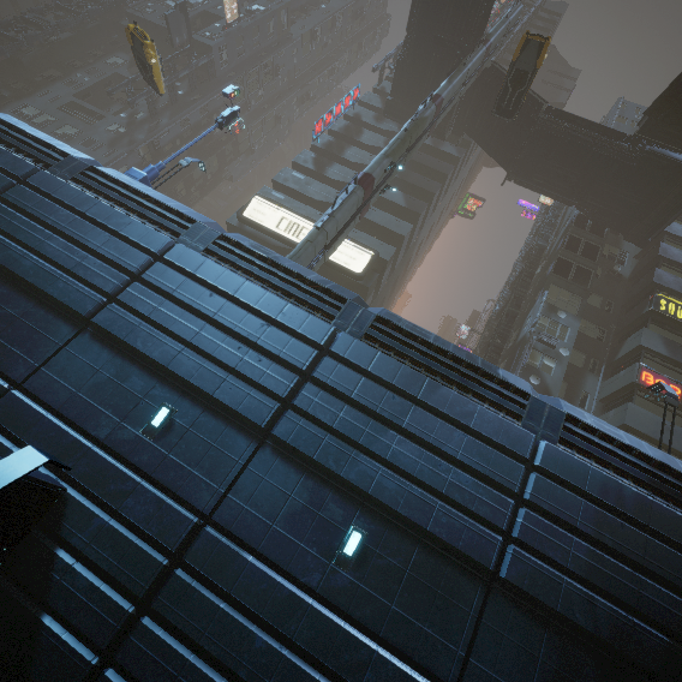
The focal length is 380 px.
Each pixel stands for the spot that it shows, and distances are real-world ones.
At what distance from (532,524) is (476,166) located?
53.1 meters

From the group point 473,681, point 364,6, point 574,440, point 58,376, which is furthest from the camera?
point 364,6

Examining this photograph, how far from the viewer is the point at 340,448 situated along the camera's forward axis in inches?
364

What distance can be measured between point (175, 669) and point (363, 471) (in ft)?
17.0

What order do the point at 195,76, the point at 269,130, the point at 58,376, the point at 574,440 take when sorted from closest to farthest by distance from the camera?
the point at 58,376 → the point at 574,440 → the point at 195,76 → the point at 269,130

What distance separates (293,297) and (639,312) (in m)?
25.9

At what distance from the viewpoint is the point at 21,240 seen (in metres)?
11.5

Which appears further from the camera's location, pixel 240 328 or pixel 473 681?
pixel 240 328

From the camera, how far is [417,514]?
28.4ft

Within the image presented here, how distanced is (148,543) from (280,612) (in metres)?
3.17

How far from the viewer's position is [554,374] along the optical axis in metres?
24.3

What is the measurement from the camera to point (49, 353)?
9.92 metres

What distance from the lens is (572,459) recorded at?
976cm

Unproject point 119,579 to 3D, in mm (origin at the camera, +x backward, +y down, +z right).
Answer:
(-7386, 4795, -4459)

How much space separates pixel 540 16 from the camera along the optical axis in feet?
178

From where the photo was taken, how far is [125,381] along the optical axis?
9.76 m

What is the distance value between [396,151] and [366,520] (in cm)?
1844

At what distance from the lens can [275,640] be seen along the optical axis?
7.24m

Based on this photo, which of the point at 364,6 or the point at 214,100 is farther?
the point at 364,6

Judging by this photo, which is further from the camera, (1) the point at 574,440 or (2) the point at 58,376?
(1) the point at 574,440

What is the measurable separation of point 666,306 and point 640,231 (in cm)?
707

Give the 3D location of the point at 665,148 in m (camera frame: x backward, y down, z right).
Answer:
(-26.64, -12.65, 21.36)

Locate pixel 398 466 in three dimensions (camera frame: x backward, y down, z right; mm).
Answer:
(-9186, 3030, 1358)
